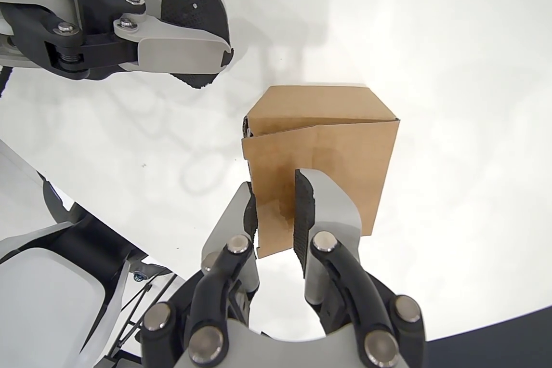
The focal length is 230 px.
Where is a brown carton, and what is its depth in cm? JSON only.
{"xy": [337, 130], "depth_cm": 11.9}
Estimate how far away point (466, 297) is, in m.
0.321
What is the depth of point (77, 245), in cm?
55.6
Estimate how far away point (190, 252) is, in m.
0.316
